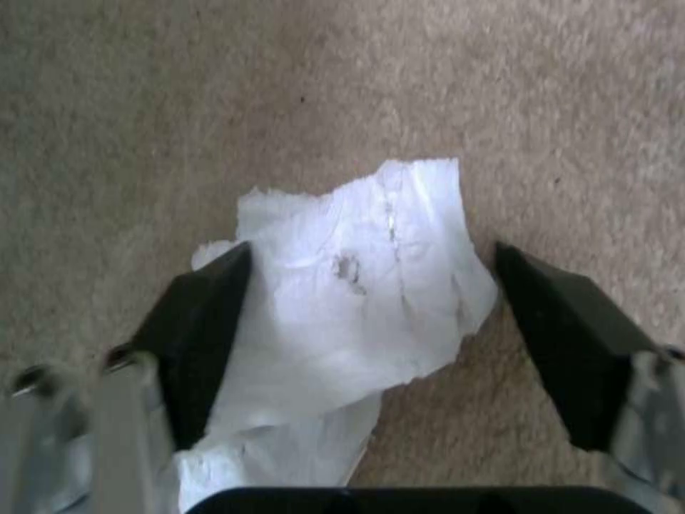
Ranking the spot at pixel <437, 343> and the spot at pixel <75, 220> by distance from the camera, which comes out farther?
=> the spot at pixel <75, 220>
How far do you reckon the spot at pixel <334, 31> is from the spot at pixel <437, 343> in inches? Roughly is fine.
=> 4 in
Does the spot at pixel <558, 20> sit beyond the 2.7 in mark from the camera?
=> yes
distance camera the spot at pixel <334, 31>
I need it in inches. Roughly is fine.
=> 5 in
Tell me the distance from the viewpoint to the spot at pixel <448, 79>. I need it in inches. Roughly is fine.
=> 5 in
Is the separation between the spot at pixel <519, 193> and the camera under 2 in?
=> no
What is the depth value of the spot at pixel <497, 167> in inches? Roughly is fine.
=> 5 in
Give the 3D distance separating the spot at pixel <448, 79> and the spot at pixel <75, 220>. I need it in inches. Roughly is fine.
=> 6 in
